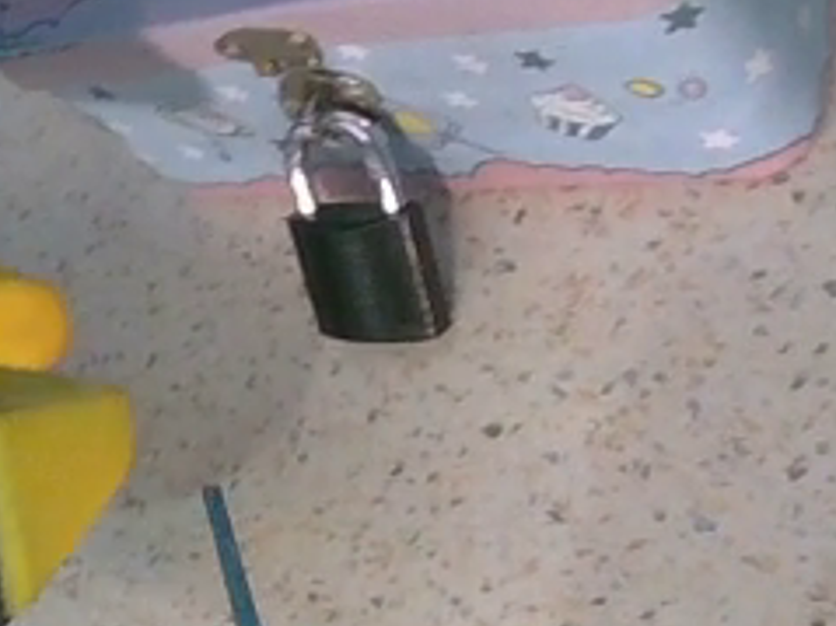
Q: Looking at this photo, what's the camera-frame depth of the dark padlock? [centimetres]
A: 27.8 cm
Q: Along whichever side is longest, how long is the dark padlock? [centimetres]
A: 5.0 cm
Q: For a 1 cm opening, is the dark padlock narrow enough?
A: no
